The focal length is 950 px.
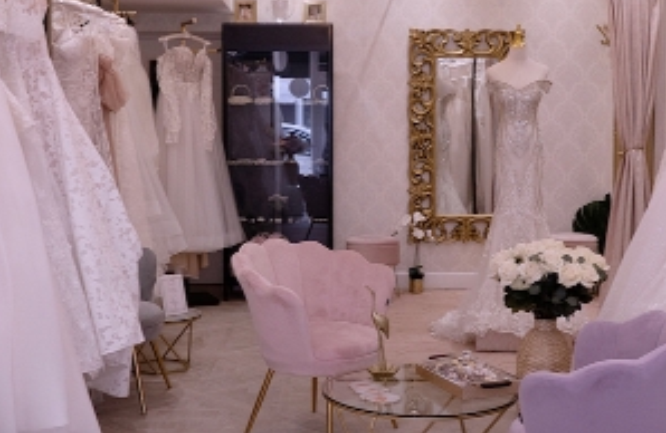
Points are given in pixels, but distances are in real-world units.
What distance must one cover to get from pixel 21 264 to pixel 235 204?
4301 millimetres

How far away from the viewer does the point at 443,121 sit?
771 centimetres

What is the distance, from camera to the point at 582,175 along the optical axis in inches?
311

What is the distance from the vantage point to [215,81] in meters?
7.47

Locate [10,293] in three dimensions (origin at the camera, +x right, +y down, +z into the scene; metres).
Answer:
(-0.97, 0.23, 2.89)

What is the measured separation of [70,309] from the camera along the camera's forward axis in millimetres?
3367

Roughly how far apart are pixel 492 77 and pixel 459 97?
1.75 metres

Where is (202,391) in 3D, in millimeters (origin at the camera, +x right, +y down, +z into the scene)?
(-670, 896, 4952)

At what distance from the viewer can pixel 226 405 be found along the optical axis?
472cm

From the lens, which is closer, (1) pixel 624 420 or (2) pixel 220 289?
(1) pixel 624 420

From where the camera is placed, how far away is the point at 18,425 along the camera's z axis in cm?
289

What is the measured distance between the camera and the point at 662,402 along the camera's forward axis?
261 cm

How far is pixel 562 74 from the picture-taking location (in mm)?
7836

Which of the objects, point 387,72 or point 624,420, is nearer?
point 624,420

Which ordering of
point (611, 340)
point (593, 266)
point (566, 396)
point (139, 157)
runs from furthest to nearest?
point (139, 157) > point (593, 266) > point (611, 340) > point (566, 396)

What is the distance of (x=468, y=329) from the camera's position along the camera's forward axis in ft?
19.3

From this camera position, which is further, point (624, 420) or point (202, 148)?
point (202, 148)

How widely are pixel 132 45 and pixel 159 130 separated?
142 cm

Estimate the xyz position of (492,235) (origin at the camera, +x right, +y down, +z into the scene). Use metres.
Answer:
(1.01, 0.12, 6.02)

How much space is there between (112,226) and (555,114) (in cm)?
494

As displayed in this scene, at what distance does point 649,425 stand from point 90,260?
6.60 ft

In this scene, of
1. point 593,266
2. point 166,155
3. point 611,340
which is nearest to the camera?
point 611,340

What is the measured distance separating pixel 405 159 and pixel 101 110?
3.44 m
